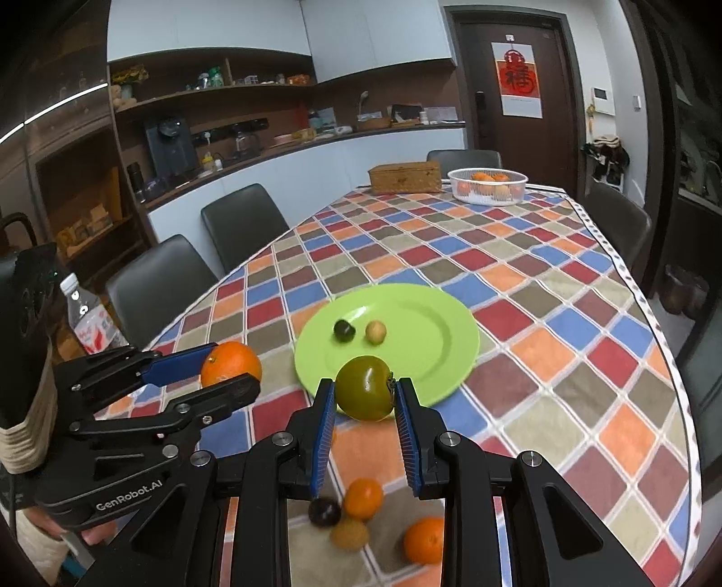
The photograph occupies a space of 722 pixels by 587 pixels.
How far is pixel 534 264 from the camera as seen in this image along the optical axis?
43.0 cm

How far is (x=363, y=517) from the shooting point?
16.8 cm

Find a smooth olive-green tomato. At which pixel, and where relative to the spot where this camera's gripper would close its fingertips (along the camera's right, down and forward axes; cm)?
[364,388], offset (-0.1, -0.5, -1.7)

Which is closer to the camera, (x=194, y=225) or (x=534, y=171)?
(x=194, y=225)

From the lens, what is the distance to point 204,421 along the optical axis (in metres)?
0.103

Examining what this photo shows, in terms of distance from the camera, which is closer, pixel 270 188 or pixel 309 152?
pixel 270 188

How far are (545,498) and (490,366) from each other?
0.246m

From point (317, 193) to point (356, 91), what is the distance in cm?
107.8

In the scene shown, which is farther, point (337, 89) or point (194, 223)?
point (337, 89)

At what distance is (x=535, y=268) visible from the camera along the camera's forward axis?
41.9 centimetres

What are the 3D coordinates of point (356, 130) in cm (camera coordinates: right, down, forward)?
(-7.2, -145.8, 191.5)

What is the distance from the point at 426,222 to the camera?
2.155 ft

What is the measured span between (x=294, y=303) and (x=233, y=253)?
76.1 centimetres

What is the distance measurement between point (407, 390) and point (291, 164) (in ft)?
5.324

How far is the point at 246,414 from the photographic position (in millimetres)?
286

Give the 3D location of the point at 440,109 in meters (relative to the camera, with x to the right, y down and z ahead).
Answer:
(0.558, -1.501, 1.618)

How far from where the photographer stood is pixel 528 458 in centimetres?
6.5

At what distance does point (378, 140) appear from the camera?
175.7 cm
